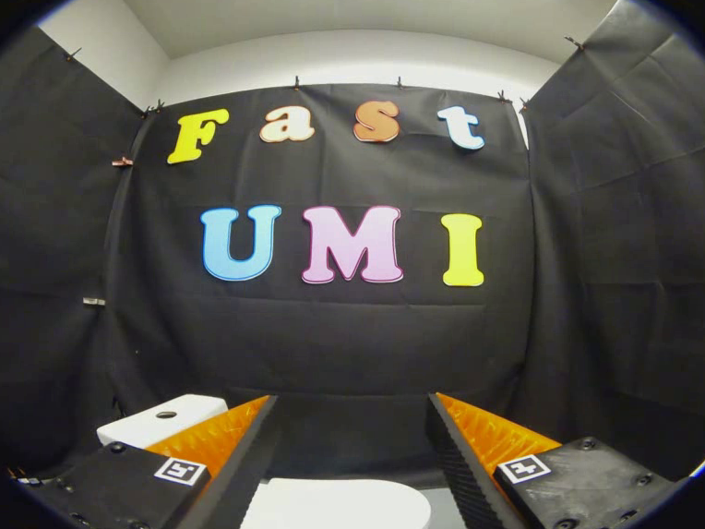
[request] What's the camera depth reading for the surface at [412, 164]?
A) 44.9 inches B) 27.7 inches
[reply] A
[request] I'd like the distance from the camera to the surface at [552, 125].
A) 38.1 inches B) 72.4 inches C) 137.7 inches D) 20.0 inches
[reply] A
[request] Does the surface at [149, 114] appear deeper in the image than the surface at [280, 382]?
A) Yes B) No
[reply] A
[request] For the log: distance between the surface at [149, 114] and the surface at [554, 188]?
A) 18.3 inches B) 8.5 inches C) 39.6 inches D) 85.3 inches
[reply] D
